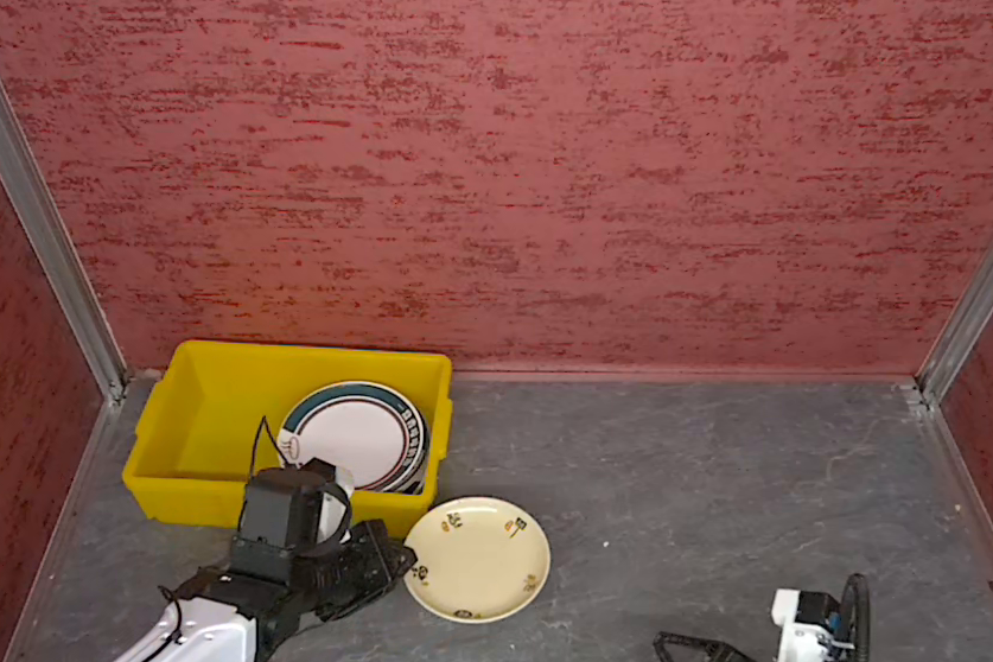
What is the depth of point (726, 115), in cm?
96.6
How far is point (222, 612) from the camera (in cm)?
61.8
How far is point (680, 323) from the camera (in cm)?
120.9
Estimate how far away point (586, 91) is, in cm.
94.7
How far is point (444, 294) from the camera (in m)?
1.168
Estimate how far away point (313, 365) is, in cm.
117.1
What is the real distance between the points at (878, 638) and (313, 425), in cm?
72.8
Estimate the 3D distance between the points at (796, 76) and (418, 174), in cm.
43.7
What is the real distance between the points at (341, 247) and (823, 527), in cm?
71.2
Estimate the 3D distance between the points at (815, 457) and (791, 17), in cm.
54.9
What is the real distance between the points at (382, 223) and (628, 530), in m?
0.495
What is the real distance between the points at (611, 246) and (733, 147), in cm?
18.8
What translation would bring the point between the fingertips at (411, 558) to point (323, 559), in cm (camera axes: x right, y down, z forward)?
-6.6, -1.4, -13.0
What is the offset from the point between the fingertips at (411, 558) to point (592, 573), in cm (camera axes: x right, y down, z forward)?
20.6, 3.5, 14.7
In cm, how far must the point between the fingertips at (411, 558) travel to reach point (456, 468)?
27.1
